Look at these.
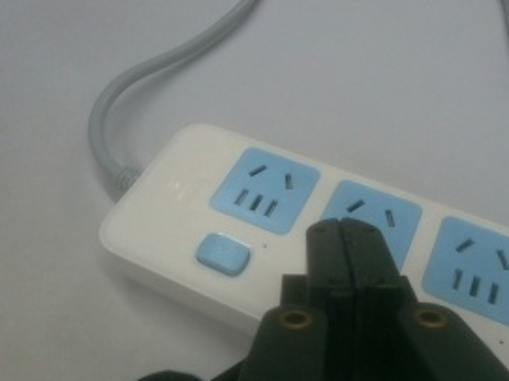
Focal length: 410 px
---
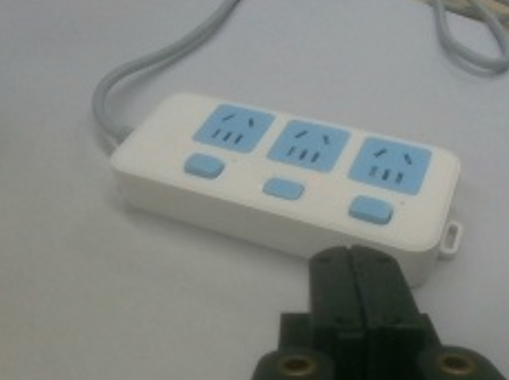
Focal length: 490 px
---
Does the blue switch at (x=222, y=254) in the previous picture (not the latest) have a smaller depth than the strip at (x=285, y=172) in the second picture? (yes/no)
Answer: yes
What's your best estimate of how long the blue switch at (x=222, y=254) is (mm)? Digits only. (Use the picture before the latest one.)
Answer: 19
